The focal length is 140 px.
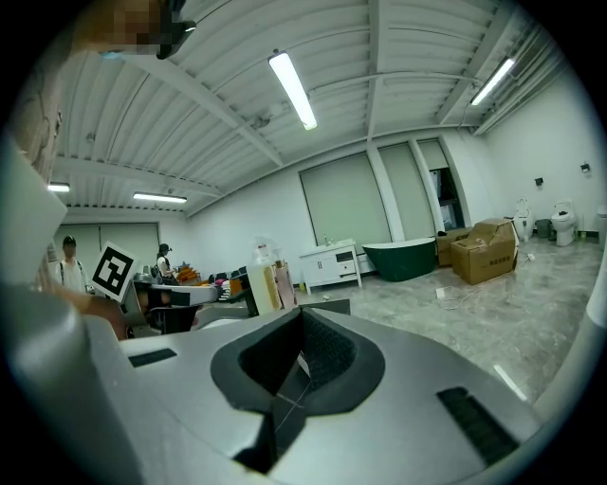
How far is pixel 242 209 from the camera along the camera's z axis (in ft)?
11.627

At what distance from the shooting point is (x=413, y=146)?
2.280m

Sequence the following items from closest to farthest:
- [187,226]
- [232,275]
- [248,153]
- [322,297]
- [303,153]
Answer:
[322,297] → [248,153] → [303,153] → [232,275] → [187,226]

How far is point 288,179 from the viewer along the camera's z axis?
3.156 m

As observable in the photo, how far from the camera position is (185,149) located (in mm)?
1741

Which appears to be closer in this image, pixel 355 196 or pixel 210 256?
pixel 355 196

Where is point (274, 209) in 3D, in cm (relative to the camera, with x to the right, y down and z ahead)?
(-65.5, -72.2, 328.1)

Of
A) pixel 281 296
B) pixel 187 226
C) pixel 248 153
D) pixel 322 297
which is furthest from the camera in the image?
pixel 187 226

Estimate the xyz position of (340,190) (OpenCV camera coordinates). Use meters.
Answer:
(0.824, -1.071, 2.938)

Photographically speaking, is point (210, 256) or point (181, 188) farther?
point (210, 256)

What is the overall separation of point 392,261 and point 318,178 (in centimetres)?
227.9

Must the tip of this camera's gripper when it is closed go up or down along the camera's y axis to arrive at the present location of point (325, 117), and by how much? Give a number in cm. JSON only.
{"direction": "up", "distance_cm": 214.5}

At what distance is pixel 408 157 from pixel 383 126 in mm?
863

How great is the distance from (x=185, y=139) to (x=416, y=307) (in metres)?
3.845

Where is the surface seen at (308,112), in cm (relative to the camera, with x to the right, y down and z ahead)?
(7.8, -163.5, 146.6)

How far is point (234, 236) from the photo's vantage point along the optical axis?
3.649 metres

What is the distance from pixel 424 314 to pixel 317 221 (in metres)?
2.503

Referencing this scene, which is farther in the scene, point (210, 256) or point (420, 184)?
point (210, 256)

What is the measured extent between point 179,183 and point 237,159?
1386mm

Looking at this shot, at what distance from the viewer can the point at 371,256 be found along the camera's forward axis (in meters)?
2.310

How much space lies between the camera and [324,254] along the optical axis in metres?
2.470

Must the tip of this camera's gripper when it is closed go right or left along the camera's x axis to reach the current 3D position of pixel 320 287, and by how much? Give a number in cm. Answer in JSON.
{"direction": "right", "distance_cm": 35.5}

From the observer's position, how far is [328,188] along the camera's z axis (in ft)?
9.881

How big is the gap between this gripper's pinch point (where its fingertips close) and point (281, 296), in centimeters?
43.4

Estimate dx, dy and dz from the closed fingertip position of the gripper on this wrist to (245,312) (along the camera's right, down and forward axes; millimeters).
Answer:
(-272, 295, 523)

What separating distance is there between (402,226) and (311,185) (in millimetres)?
2148

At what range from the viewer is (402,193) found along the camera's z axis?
255.0cm
